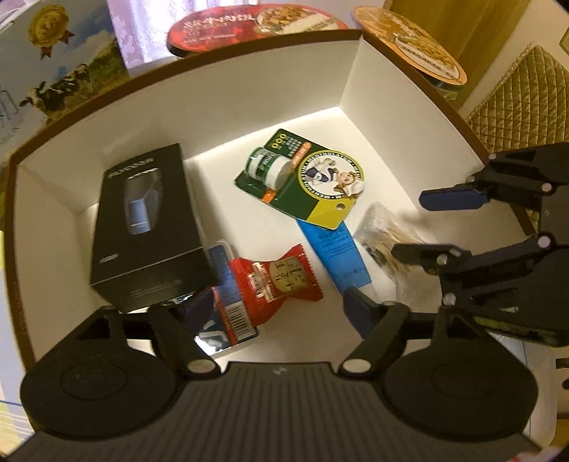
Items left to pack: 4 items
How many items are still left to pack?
There are 4 items left to pack.
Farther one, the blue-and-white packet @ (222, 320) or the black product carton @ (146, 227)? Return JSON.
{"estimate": "blue-and-white packet"}
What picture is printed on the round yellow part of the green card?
It has a cartoon-like drawing of figures on it.
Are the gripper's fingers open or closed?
The gripper is open.
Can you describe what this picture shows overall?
A black gripper reaches over an open container with a white inside and a brown rim. Inside are a black box, a green and yellow blister card, a small red sachet, a blue item and a clear, crinkled packet. Colourful printed items lie around the outside of the container.
